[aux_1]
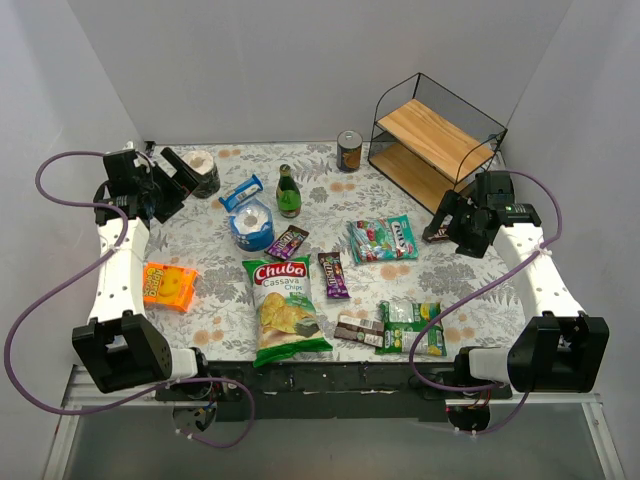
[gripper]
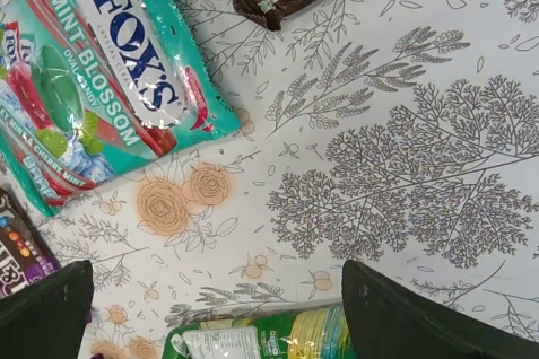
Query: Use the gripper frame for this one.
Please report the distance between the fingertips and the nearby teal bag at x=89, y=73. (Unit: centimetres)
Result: 17.1 centimetres
